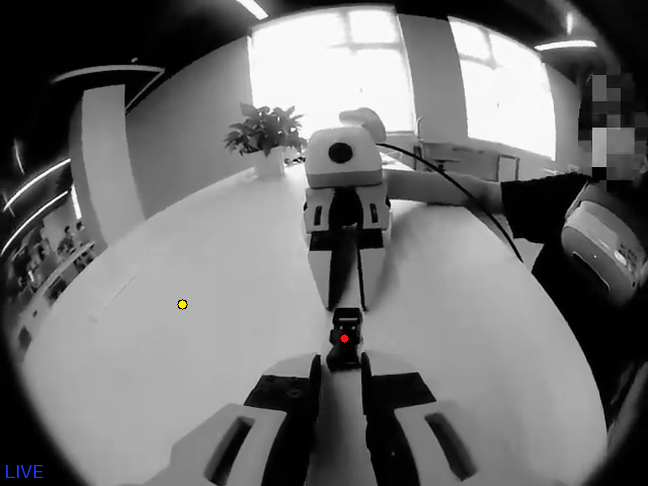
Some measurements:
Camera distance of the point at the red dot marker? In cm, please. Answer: 13.1
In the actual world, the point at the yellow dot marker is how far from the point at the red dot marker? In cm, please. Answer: 18.2
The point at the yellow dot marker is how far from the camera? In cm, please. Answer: 18.8
